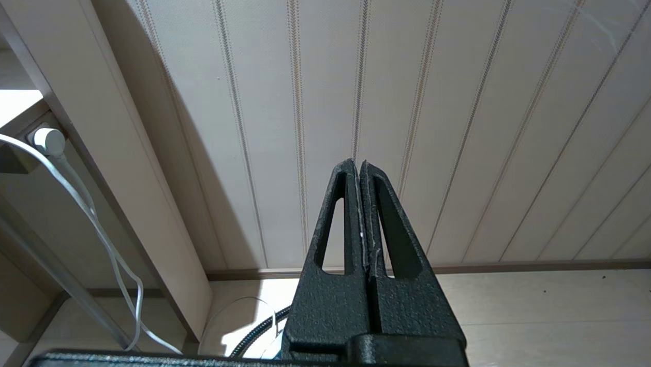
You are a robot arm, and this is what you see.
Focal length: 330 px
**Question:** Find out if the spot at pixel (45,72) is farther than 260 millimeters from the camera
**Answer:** yes

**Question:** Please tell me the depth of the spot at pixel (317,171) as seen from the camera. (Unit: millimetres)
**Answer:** 753 millimeters

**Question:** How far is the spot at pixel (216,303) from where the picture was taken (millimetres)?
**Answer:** 983 millimeters

